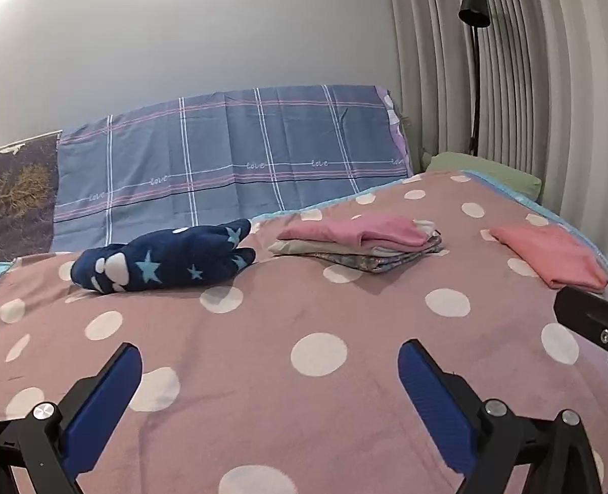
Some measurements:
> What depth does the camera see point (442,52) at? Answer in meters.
Point (442,52) sits about 1.198 meters away.
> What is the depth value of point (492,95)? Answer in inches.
40.7 inches from the camera.
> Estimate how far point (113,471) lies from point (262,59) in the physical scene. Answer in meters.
Looks like 1.476 meters.
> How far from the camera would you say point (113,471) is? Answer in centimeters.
About 16.8 centimeters from the camera.
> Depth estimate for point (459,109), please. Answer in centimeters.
I'd say 125.6 centimeters.
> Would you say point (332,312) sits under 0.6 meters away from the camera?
yes
